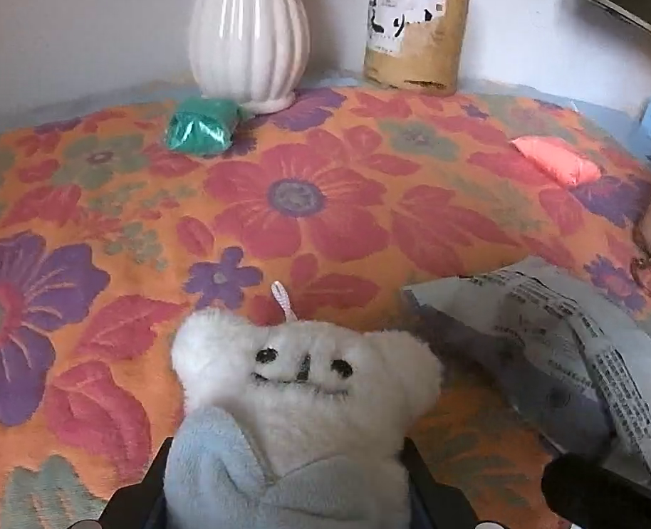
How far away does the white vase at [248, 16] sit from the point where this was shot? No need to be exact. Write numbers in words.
twenty-six centimetres

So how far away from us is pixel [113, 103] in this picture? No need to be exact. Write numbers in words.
thirty-two centimetres

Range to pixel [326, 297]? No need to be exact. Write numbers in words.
eighteen centimetres

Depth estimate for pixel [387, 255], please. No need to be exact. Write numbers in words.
twenty centimetres

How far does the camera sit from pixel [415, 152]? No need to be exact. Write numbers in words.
twenty-nine centimetres

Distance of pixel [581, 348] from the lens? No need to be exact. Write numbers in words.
twelve centimetres

